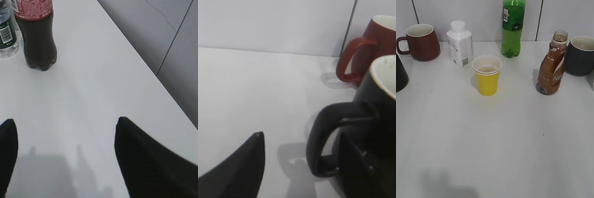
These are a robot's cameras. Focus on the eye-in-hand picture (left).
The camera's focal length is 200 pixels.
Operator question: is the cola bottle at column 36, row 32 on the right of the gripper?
no
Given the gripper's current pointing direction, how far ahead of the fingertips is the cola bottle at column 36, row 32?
roughly 22 cm
